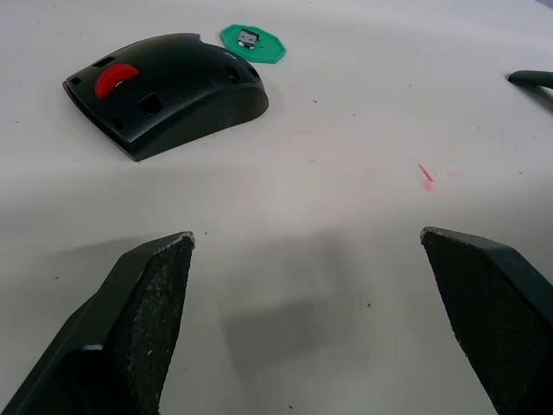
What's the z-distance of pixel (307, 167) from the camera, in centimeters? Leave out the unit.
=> 17.2
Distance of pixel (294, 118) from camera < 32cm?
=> yes
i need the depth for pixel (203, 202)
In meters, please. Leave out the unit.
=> 0.140
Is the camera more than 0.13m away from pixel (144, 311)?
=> no
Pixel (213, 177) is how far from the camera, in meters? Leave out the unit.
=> 0.151
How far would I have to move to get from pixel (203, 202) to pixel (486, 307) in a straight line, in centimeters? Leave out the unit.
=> 10.4
